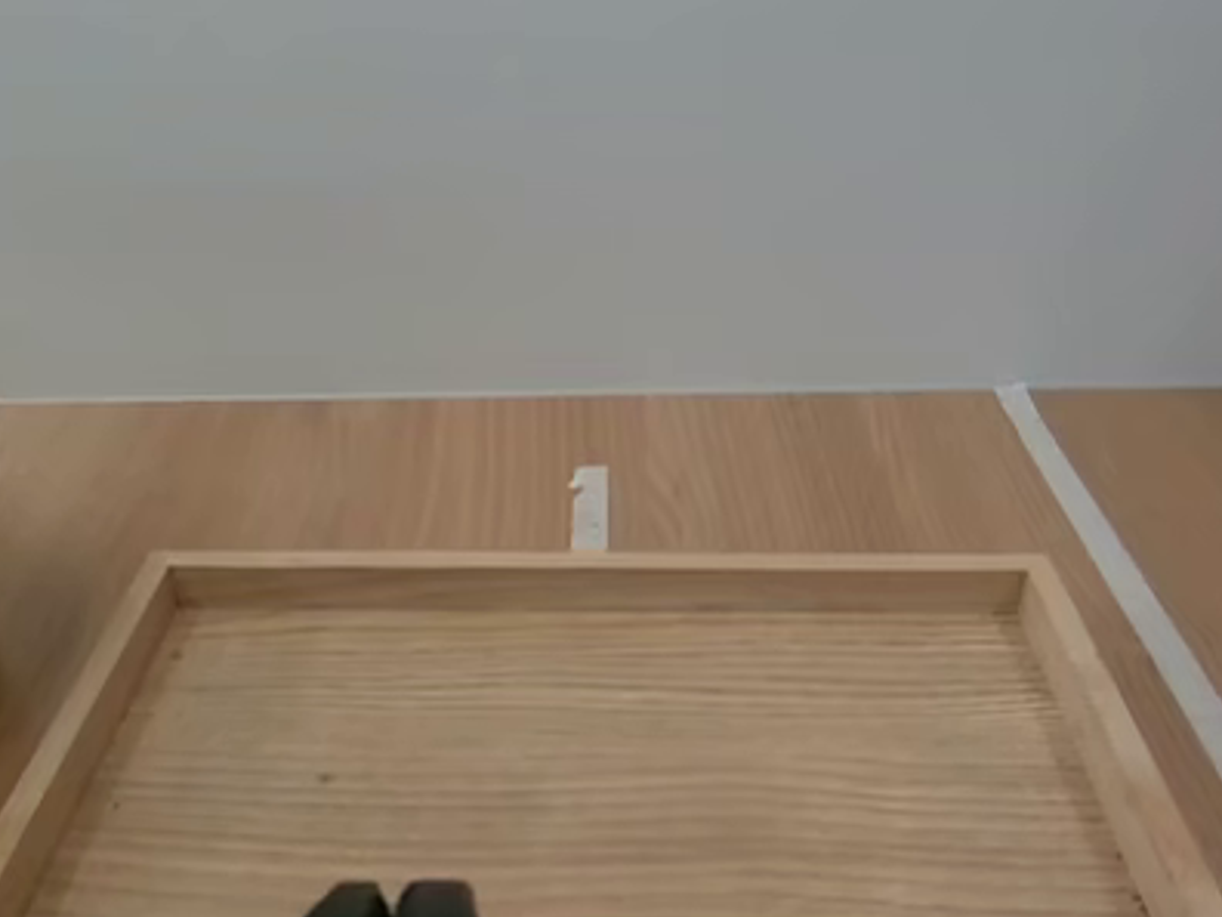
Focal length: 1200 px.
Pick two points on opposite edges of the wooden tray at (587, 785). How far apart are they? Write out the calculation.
Actual size: about 26.0 cm
Edges: (1, 811), (1194, 848)
Apparent size = sqrt((1194 - 1)^2 + (848 - 811)^2) = 1194 px
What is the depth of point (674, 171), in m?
0.426
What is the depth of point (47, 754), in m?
0.285
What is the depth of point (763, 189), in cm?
42.8
